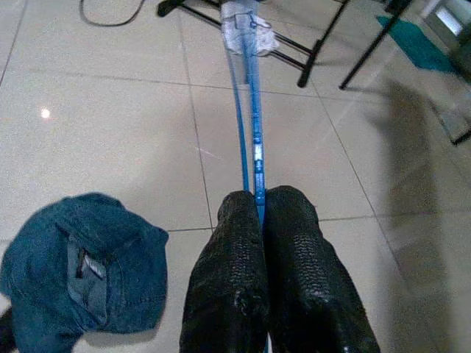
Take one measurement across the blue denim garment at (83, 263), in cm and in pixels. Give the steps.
Real size ~ 28.7 cm
Opposite edges: (65, 199), (103, 330)
Size in pixels = sqrt((103 - 65)**2 + (330 - 199)**2) = 136 px
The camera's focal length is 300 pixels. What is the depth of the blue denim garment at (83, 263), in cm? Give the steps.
Distance from the camera = focal length * real size / size in pixels = 300 * 28.7 / 136 = 63.3 cm
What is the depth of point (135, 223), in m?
0.68
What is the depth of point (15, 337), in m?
0.54
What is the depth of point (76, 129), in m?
0.82
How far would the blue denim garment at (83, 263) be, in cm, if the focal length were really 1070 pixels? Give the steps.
Distance from the camera = focal length * real size / size in pixels = 1070 * 28.7 / 136 = 225.8 cm
